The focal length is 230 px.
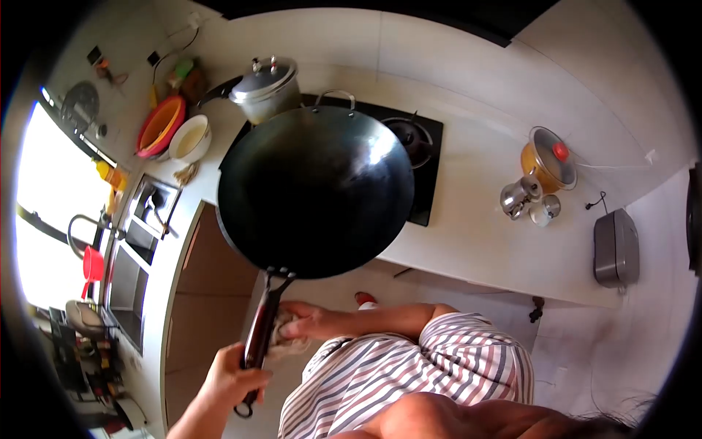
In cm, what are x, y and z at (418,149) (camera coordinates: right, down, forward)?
(17.4, -22.0, 65.8)

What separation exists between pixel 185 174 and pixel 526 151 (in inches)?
49.62

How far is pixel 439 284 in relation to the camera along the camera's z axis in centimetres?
130.7

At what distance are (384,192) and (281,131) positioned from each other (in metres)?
0.256

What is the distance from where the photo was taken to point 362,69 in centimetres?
70.5

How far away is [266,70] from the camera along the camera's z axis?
0.512m

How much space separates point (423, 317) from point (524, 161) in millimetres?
669

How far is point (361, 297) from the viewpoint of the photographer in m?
1.325

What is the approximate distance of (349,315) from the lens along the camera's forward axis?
33.4cm

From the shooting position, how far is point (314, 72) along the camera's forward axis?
0.758 metres

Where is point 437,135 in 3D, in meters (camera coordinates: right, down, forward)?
(0.258, -0.292, 0.705)

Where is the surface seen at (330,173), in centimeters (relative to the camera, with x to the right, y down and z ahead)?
(-7.0, -10.3, 48.4)

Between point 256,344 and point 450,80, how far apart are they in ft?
3.062

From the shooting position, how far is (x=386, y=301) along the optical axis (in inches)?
54.07

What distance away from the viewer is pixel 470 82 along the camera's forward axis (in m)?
0.657

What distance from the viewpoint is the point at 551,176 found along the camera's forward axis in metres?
0.537
